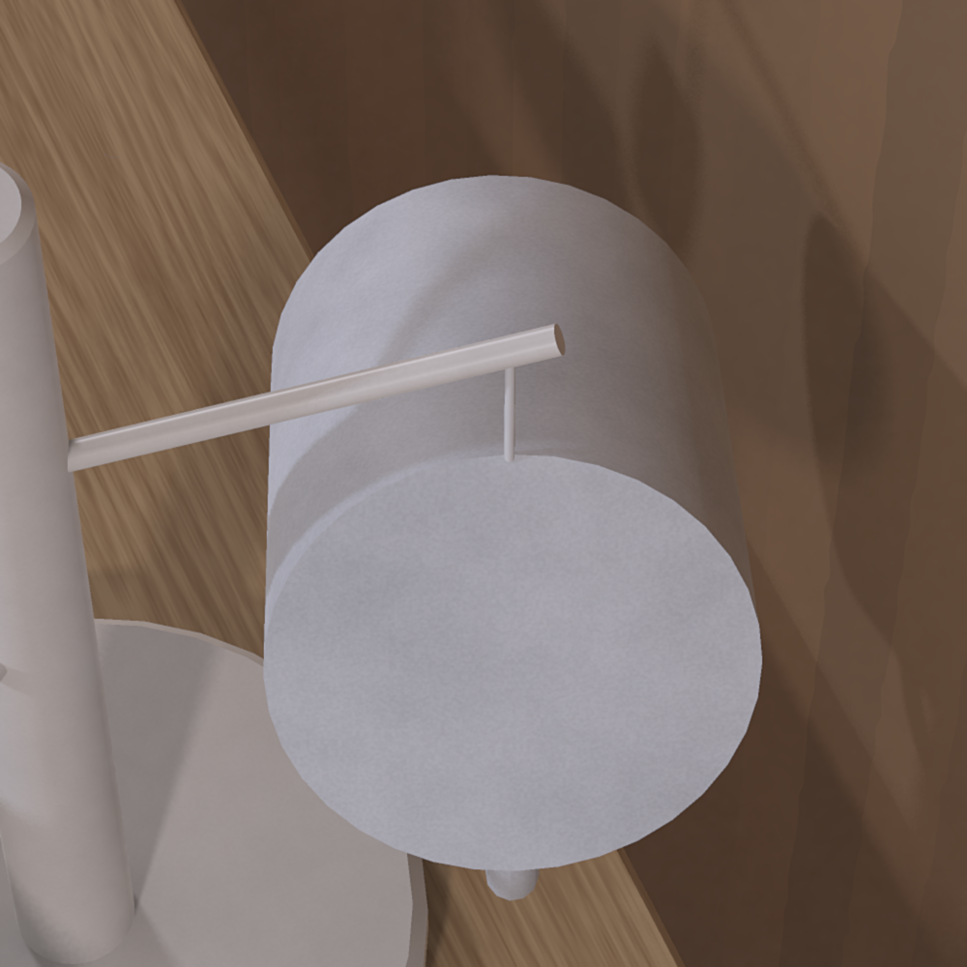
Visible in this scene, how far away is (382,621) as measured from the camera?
0.75 meters

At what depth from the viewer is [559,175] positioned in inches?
40.53

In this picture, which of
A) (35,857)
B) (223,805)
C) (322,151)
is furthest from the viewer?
(322,151)

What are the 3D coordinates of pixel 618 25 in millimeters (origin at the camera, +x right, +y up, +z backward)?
(29, 99, -943)

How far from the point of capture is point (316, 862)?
2.876ft

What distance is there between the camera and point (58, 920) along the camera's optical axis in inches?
33.41

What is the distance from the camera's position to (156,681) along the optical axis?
2.952 ft

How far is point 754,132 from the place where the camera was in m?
0.88

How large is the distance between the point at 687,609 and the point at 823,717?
0.760ft

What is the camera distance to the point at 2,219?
2.211ft

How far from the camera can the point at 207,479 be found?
3.097ft

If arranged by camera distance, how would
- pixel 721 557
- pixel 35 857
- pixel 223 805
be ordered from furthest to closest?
1. pixel 223 805
2. pixel 35 857
3. pixel 721 557

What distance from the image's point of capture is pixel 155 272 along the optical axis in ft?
3.20

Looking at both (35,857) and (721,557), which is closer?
(721,557)

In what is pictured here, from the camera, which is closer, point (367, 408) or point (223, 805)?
point (367, 408)

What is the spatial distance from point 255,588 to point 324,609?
17.8 cm

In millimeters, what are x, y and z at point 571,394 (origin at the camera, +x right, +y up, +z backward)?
(15, 16, -757)

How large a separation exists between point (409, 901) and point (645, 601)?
0.14 meters

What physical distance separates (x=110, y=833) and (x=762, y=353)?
0.19 meters

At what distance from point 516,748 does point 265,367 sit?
8.36 inches

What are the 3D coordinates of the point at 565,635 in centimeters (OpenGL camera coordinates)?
(1.4, -2.6, -75.6)

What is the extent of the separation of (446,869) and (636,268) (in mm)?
148
